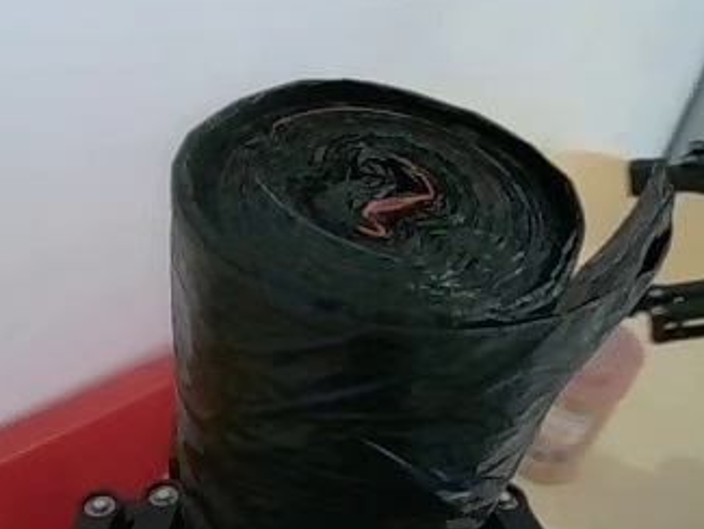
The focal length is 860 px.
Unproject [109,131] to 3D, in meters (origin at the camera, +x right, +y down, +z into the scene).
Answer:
(-0.082, -0.045, 0.287)

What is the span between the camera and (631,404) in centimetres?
53.9

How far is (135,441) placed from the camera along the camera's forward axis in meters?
0.348

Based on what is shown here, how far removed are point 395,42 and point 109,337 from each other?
0.191 metres

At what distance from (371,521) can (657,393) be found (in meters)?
0.483

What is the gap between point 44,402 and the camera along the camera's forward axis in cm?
32.1

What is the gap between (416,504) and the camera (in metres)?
0.106

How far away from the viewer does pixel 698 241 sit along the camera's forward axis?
61.1 cm

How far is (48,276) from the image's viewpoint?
0.959 ft

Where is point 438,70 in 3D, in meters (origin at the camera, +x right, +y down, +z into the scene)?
(0.043, -0.099, 0.457)

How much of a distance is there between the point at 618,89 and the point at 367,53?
1.241 feet

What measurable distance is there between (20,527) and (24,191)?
134mm

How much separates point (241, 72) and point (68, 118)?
81 mm

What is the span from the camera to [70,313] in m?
0.310

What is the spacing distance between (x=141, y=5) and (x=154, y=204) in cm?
7.5

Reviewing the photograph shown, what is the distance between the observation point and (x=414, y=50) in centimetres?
42.8

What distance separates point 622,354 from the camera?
0.426m

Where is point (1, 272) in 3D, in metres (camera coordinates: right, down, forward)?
(-0.116, 0.002, 0.273)
